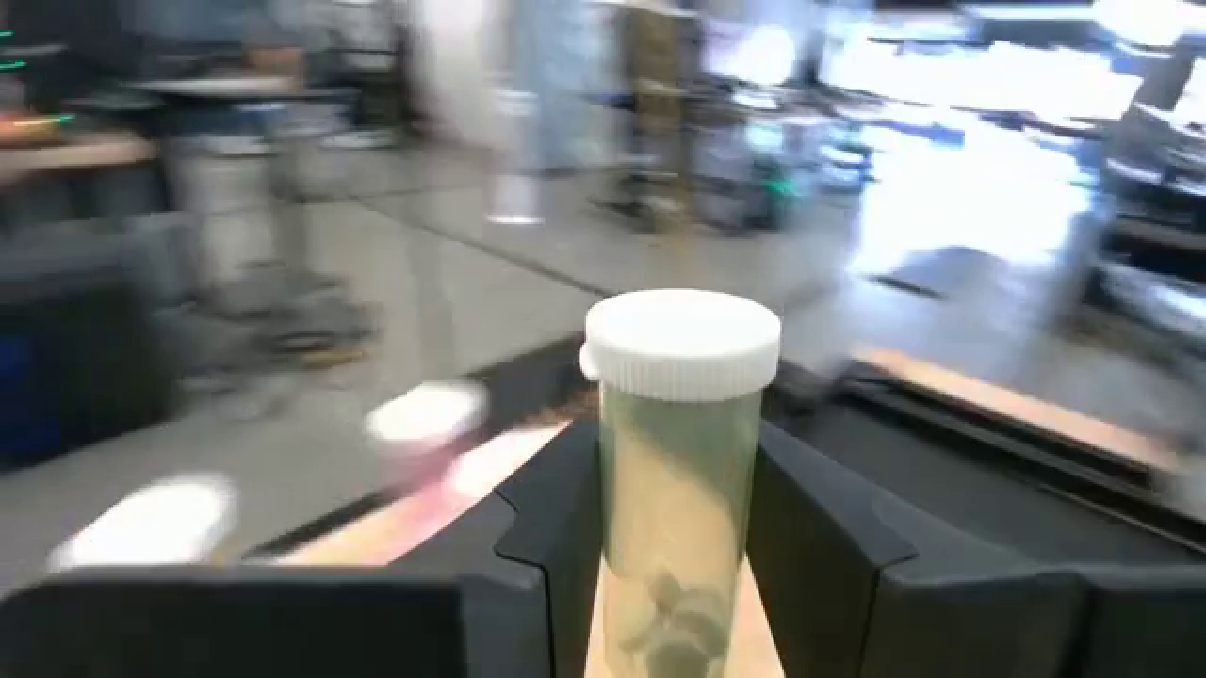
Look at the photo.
how long is the thing, the cap seen at [681, 347]
Report lengths in centimetres. Format: JSON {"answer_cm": 2.6}
